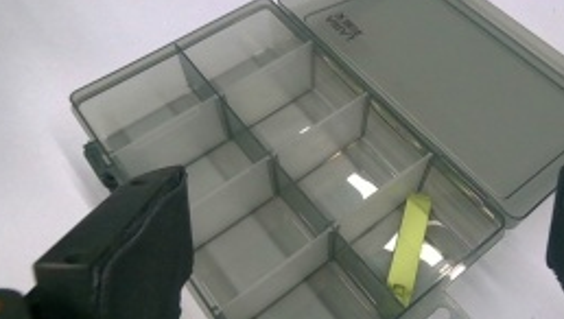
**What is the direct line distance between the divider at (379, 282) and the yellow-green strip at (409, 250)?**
0.039 m

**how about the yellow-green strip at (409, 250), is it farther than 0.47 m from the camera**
no

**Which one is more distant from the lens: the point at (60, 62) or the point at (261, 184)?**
the point at (60, 62)

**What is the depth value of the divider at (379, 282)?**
0.203 m

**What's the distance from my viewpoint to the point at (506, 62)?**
0.304 m

